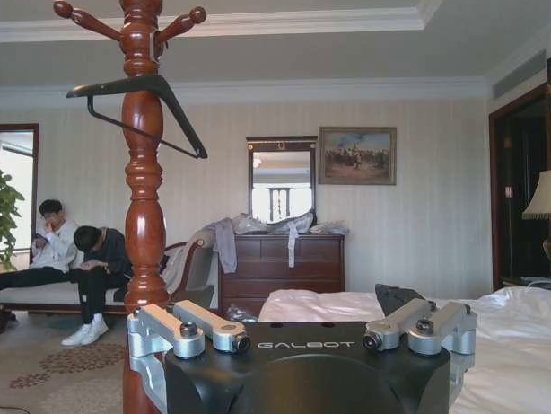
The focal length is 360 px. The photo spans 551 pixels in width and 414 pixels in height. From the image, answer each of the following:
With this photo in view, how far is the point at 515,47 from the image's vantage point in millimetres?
3079

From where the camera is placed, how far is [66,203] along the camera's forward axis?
12.803 ft

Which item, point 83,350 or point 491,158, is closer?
point 83,350

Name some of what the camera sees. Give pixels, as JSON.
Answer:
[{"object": "hanger", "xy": [140, 103]}]

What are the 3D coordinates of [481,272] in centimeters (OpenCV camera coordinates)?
(213.4, 67.9, 362.3)

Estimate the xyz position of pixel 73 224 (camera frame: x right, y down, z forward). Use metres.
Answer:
(-2.150, 0.191, 3.739)

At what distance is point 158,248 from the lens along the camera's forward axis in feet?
2.35

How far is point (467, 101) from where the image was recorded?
3717 mm

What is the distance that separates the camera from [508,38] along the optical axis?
2.93m

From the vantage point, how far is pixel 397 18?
9.137ft

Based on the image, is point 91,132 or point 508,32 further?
point 91,132

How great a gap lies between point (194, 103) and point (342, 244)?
218.7cm

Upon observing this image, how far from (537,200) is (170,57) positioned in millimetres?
3151

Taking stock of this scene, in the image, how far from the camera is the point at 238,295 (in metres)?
3.25

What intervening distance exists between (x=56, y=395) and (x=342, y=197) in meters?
2.88

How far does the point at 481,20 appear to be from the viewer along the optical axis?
268.6 cm

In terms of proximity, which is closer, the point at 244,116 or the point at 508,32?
the point at 508,32

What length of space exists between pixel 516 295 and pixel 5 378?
2.96 metres
